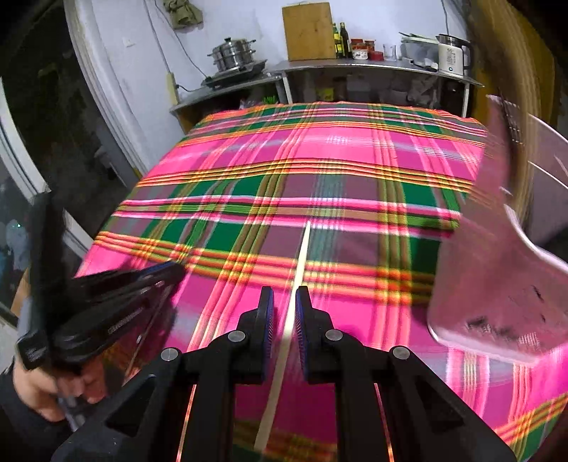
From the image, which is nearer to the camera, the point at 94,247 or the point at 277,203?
the point at 277,203

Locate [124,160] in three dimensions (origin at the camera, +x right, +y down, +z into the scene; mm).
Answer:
(-1301, -647, 1372)

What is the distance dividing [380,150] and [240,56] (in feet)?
3.942

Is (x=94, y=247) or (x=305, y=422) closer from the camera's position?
(x=305, y=422)

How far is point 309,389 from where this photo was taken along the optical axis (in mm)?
119

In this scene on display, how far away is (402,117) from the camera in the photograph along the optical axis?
0.330 metres

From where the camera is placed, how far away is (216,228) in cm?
23.3

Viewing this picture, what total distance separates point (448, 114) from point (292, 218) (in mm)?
463

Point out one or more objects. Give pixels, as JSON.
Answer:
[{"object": "pink utensil basket", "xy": [497, 270]}]

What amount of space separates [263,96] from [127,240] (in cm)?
110.4

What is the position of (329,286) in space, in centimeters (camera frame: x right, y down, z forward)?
(3.6, 3.7, 16.4)

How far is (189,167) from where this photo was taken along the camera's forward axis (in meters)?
0.348

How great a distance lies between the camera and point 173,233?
0.245 m

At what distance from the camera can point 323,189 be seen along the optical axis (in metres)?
0.229

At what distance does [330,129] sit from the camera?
1.046 feet

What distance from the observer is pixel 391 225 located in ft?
0.606

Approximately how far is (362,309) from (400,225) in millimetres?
90
